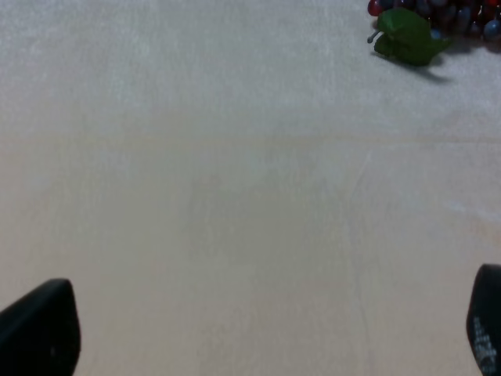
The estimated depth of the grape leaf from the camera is 0.436 m.
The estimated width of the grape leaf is 0.065 m.
